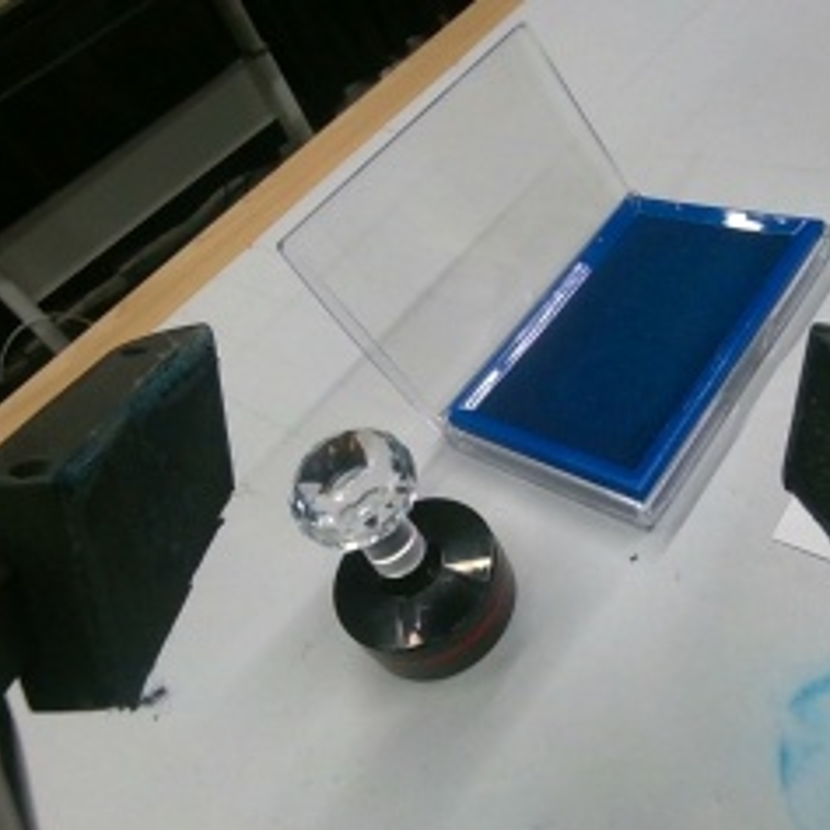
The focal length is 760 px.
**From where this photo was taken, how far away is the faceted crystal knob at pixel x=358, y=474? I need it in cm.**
It's 19.5 centimeters away.

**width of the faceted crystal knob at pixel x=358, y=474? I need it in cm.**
Just about 3.1 centimeters.

